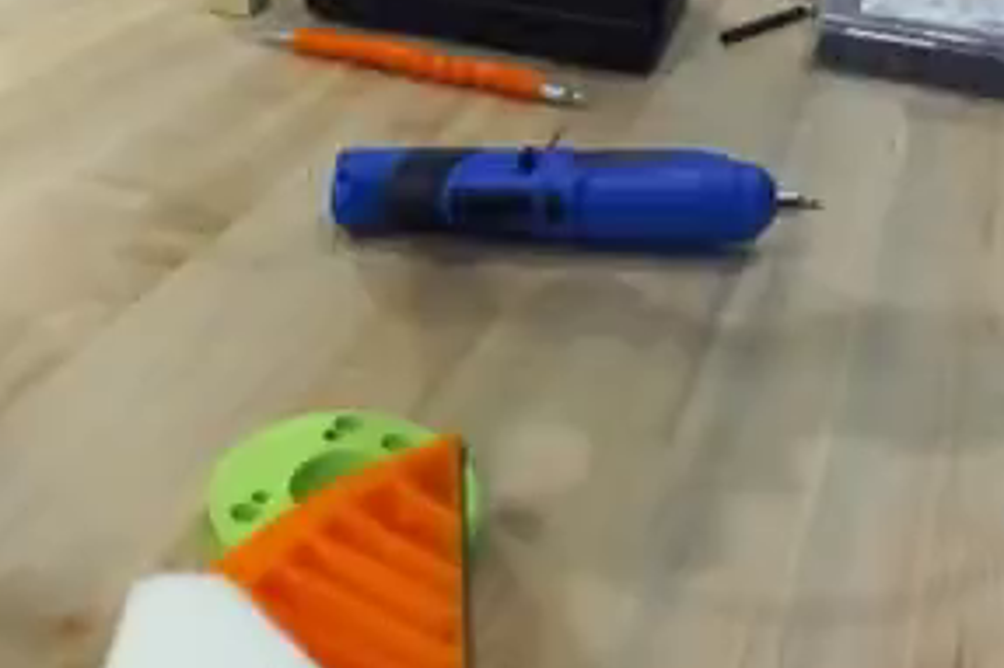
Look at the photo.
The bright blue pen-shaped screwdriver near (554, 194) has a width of 4.6 centimeters.
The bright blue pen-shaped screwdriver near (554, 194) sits 56.8 centimeters from the camera.
